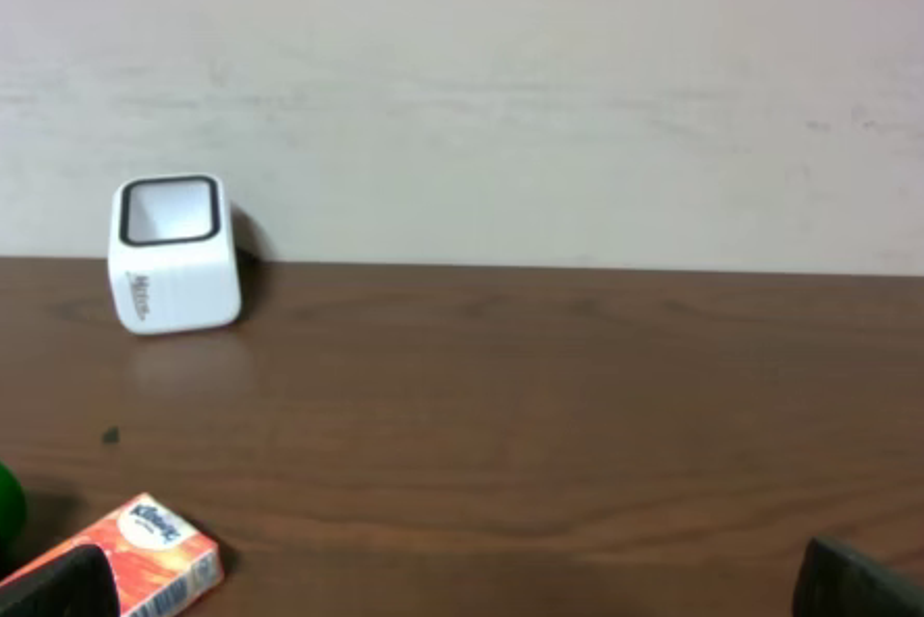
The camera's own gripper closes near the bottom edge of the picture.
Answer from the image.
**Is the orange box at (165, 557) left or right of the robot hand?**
Left.

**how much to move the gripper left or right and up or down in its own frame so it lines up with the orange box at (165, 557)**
Go 118 mm left and 119 mm down.

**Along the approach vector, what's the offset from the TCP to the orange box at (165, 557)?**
146 mm or so.

